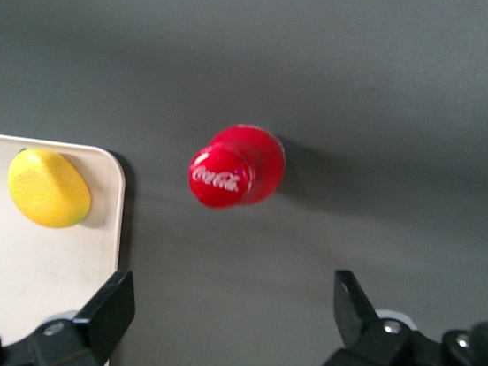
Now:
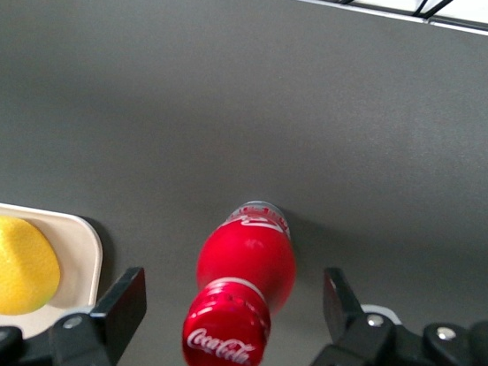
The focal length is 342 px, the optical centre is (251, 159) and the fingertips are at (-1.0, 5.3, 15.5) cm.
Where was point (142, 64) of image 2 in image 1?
[150, 13]
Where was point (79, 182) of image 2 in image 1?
[101, 119]
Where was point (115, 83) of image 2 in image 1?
[126, 31]
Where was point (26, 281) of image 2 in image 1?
[63, 198]
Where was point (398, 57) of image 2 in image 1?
out of view
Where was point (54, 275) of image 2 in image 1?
[86, 196]
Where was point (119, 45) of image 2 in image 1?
out of view
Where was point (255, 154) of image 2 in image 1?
[255, 88]
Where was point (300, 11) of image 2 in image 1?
out of view
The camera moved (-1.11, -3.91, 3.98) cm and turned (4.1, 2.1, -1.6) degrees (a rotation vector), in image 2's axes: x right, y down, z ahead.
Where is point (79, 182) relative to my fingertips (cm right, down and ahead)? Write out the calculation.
Match in image 1: (101, 119)
Lens distortion: small
Corrected for the turn = (101, 119) rotated by (-4.1, -2.1, 1.6) degrees = (88, 139)
Shift in y = 139 − 182 = -43 px
Pixels from centre = 139 − 159 = -20 px
Depth = (focal length × move down − pixels from centre × move ahead) / shift = (342 × (-3.91) − (-20) × 3.98) / (-43) = (-1337.22 − (-79.6)) / (-43) = -1257.62 / (-43) = 29.2 cm
Right of the camera ≈ -14.8 cm
Down from the camera ≈ 2.0 cm
Offset = (right, down, depth) − fingertips = (-14.8, 2.0, 29.2) − (-1.0, 5.3, 15.5) = (-13.8, -3.3, 13.7) cm
Between the fingers? no
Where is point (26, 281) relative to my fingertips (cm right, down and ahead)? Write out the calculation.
Match in image 1: (63, 198)
Lens distortion: small
Corrected for the turn = (63, 198) rotated by (-4.1, -2.1, 1.6) degrees = (43, 219)
Shift in y = 219 − 281 = -62 px
Pixels from centre = 219 − 159 = 60 px
Depth = (focal length × move down − pixels from centre × move ahead) / shift = (342 × (-3.91) − 60 × 3.98) / (-62) = (-1337.22 − 238.8) / (-62) = -1576.02 / (-62) = 25.4 cm
Right of the camera ≈ -17.0 cm
Down from the camera ≈ 9.2 cm
Offset = (right, down, depth) − fingertips = (-17.0, 9.2, 25.4) − (-1.0, 5.3, 15.5) = (-16.0, 3.9, 9.9) cm
Between the fingers? no
